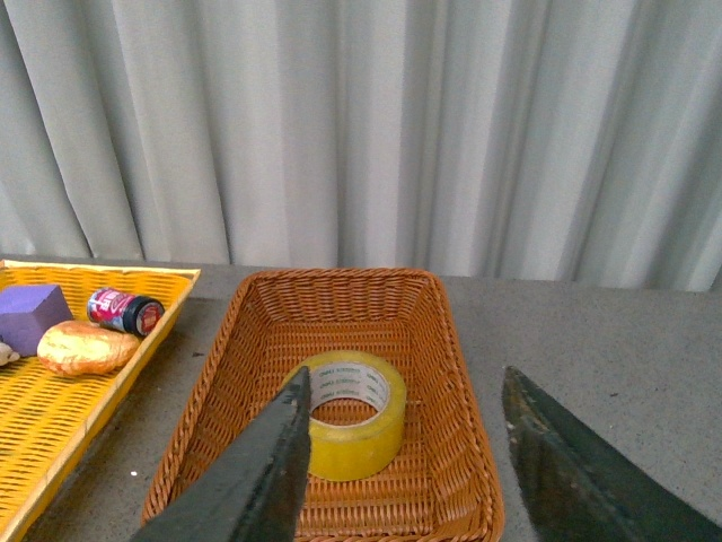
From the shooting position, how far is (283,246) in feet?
2.240

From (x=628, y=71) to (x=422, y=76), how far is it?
10.20 inches

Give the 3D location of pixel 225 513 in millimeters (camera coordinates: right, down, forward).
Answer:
(-19, 32, 61)

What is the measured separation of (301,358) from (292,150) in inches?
10.87

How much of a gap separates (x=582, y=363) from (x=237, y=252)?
0.512 metres

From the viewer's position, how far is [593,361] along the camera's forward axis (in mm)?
518

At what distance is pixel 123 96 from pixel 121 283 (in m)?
0.250

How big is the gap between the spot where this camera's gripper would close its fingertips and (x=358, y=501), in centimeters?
29.8

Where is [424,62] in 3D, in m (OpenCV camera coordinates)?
(0.080, -0.271, 0.567)

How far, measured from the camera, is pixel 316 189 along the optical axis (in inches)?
24.73

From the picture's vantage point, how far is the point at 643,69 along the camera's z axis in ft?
1.853

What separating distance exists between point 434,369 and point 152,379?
0.301 m

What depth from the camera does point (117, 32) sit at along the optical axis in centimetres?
55.3

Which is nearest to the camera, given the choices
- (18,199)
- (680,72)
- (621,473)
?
(621,473)

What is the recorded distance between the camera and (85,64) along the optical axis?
56.6cm

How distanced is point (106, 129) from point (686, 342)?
809 millimetres

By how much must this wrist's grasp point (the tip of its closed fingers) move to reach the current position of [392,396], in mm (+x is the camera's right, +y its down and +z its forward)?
(18, 80, 282)

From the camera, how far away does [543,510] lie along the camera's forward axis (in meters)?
0.082

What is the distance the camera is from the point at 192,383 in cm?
47.8

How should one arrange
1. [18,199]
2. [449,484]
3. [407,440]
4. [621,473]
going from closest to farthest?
[621,473] < [449,484] < [407,440] < [18,199]

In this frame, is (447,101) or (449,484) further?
(447,101)

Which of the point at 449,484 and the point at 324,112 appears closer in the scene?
the point at 449,484

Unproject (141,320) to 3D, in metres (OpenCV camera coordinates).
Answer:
(-0.249, 0.049, 0.506)

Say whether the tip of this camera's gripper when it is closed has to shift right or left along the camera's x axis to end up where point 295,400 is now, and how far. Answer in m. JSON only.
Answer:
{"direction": "left", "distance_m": 0.021}

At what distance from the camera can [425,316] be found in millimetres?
515

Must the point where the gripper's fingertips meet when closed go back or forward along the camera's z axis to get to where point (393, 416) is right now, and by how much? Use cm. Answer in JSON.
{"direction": "forward", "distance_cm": 26.2}
